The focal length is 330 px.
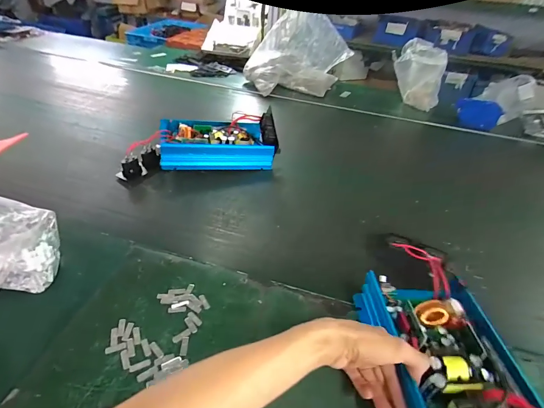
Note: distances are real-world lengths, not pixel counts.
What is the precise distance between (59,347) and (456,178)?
1.35 m

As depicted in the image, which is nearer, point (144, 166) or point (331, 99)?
point (144, 166)

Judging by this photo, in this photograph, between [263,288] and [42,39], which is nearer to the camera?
[263,288]

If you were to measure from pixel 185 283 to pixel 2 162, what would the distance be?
0.94 metres

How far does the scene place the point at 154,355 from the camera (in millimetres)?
430

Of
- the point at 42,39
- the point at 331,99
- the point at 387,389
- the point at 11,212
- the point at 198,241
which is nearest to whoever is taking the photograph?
the point at 387,389

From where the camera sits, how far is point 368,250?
615 millimetres

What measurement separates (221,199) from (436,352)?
49.9cm

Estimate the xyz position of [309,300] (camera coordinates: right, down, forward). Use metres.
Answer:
(0.059, 0.150, 0.510)

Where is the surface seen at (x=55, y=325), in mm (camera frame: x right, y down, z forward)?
(-301, 169, 454)

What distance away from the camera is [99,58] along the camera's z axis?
164.2 cm

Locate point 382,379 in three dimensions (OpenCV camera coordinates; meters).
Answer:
(0.132, 0.210, 0.390)

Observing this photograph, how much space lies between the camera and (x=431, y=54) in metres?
1.02

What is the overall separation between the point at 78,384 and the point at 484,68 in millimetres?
2572

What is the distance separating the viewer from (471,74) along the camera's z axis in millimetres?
2175

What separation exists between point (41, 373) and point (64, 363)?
2.5 cm

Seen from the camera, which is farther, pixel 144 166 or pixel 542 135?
pixel 542 135

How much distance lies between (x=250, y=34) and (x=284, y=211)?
96.3 cm

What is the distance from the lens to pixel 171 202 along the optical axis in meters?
0.72

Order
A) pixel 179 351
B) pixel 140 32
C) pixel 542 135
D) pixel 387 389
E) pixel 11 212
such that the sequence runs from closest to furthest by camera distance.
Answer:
pixel 387 389 → pixel 179 351 → pixel 11 212 → pixel 542 135 → pixel 140 32

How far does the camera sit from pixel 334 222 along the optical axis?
0.66 meters

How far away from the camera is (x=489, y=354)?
41.5 cm

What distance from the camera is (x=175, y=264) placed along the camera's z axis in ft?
1.78
